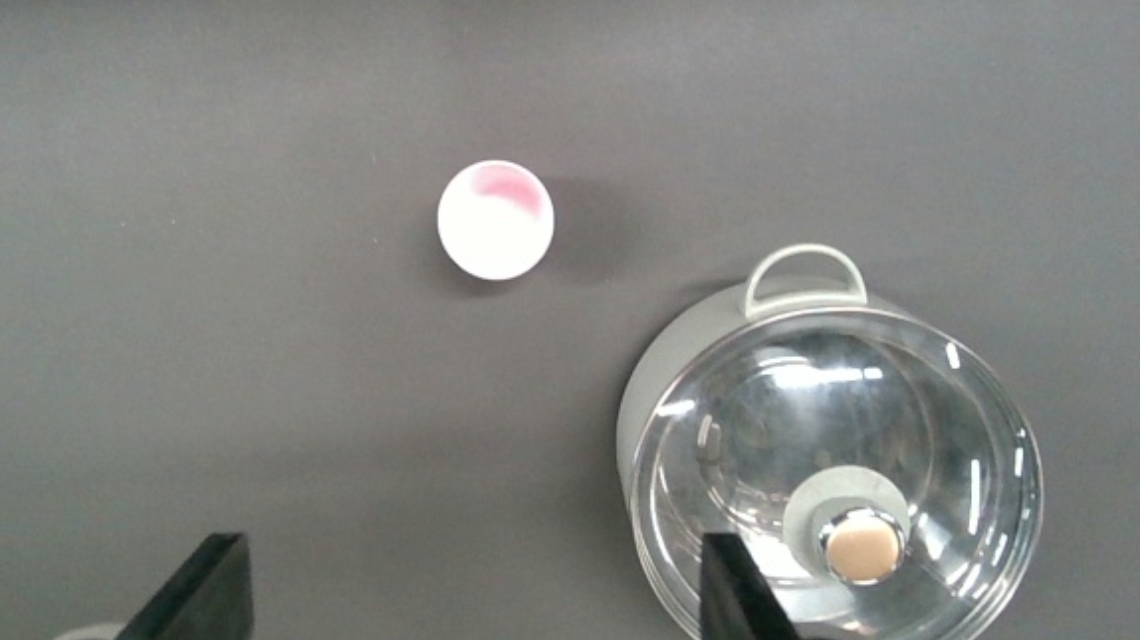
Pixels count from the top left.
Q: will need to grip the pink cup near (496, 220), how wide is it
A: 8.0 cm
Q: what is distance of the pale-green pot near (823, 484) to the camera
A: 42.7 cm
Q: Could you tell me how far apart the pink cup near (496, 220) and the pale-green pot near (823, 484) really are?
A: 26.5 cm
